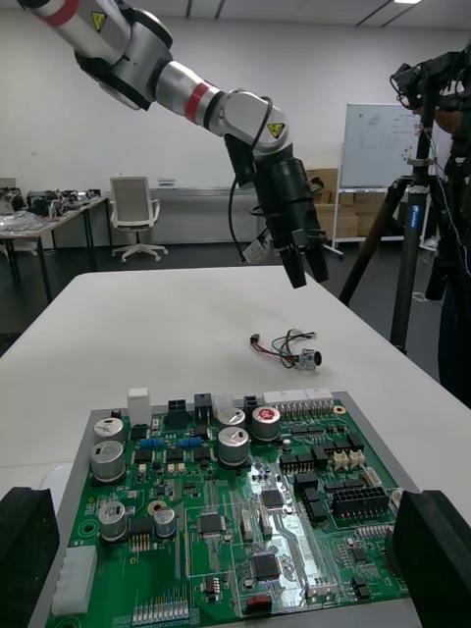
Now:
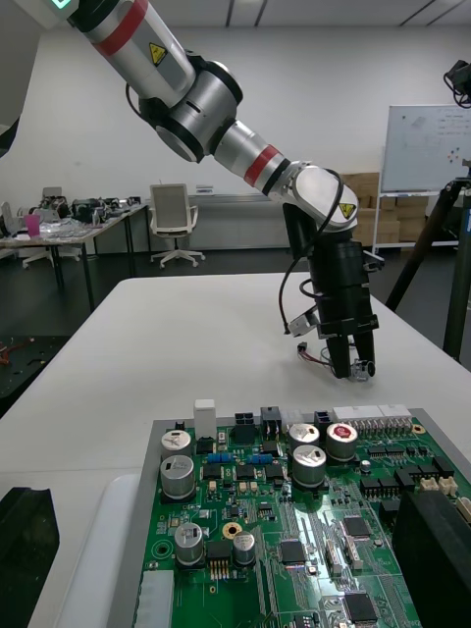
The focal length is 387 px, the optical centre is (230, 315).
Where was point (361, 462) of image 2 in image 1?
[283, 441]
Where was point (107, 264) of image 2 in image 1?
[66, 258]
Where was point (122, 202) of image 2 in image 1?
[80, 195]
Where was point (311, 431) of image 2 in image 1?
[238, 414]
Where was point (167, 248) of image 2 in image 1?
[129, 242]
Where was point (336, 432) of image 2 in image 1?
[260, 414]
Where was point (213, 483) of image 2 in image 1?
[143, 466]
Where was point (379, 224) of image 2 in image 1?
[338, 218]
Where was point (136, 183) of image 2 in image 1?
[96, 175]
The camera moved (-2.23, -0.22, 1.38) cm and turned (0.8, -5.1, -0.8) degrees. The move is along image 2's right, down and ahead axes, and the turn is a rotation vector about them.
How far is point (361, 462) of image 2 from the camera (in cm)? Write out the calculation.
In image 1: (283, 441)
Lens distortion: small
Without the rotation = (283, 441) rotated by (-0.8, 5.1, 0.8) degrees = (317, 450)
Parallax in x = 317 - 361 = -44 px
Pixels from centre = 317 - 230 = 87 px
Depth = (focal length * move right - pixels from centre * move ahead) / parallax = (387 * (-2.23) - 87 * 1.38) / (-44) = (-863.01 - 120.06) / (-44) = -983.07 / (-44) = 22.3 cm
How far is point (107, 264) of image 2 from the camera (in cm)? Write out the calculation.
In image 1: (66, 258)
Lens distortion: small
Without the rotation = (66, 258) rotated by (-0.8, 5.1, 0.8) degrees = (106, 263)
Parallax in x = 106 - 107 = -1 px, too small to triangulate
Depth by eye ~ 468.8 cm
